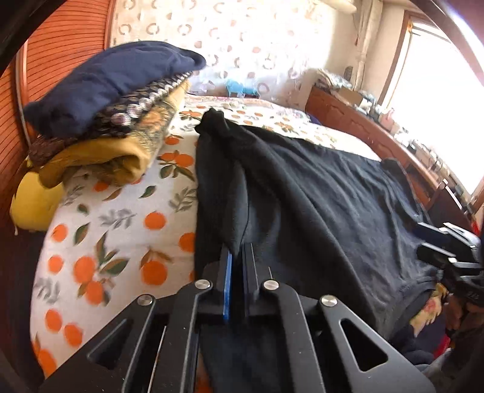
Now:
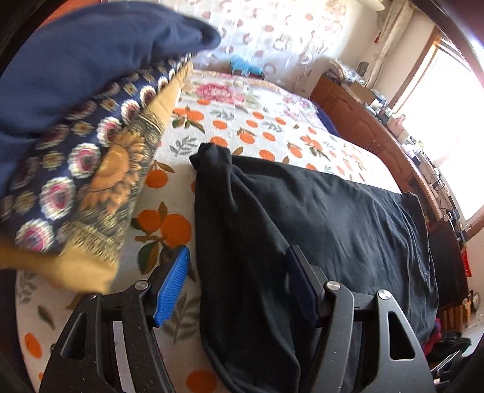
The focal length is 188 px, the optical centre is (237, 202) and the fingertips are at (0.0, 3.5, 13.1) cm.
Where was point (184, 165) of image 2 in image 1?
[190, 135]
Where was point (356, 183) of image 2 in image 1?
[323, 147]
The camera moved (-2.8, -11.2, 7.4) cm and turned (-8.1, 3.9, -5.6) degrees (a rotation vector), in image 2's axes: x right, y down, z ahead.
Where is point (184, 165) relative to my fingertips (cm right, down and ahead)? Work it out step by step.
Match in image 1: (190, 135)
Lens distortion: too large to triangulate
Depth by eye ≈ 17.5 cm
Right of the camera ≈ -5.1 cm
Down from the camera ≈ -3.7 cm
From the fingertips = (right, down, depth) − fingertips = (-5.1, -3.7, 17.5) − (0.0, 3.5, 13.1) = (-5.1, -7.2, 4.4) cm
If I closed now, would that point be between the fingertips? no
